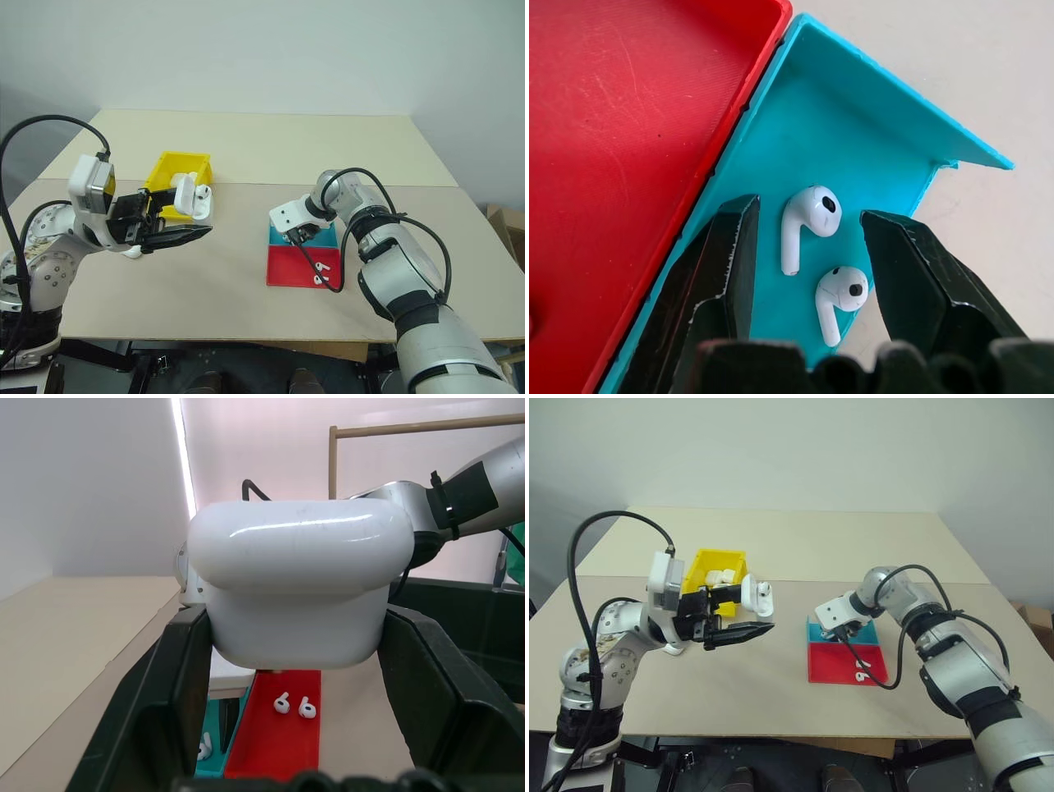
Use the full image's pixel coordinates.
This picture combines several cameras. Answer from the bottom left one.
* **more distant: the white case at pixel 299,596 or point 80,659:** Point 80,659.
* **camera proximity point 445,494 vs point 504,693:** Point 504,693.
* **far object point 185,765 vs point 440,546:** Point 440,546.
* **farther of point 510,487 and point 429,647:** Point 510,487.
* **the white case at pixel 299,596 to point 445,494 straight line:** 26.4 cm.
